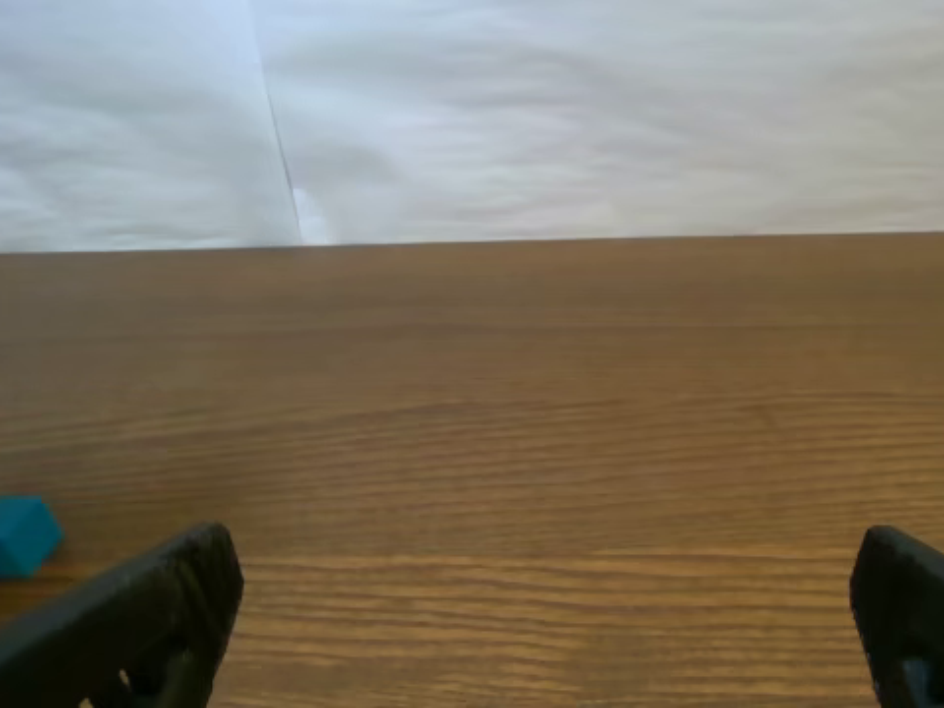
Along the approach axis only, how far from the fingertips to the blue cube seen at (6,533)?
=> Approximately 5.7 inches.
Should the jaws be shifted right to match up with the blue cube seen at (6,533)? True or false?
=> False.
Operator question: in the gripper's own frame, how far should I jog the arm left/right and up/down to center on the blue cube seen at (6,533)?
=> 9.9 inches to the left / 5.4 inches down.
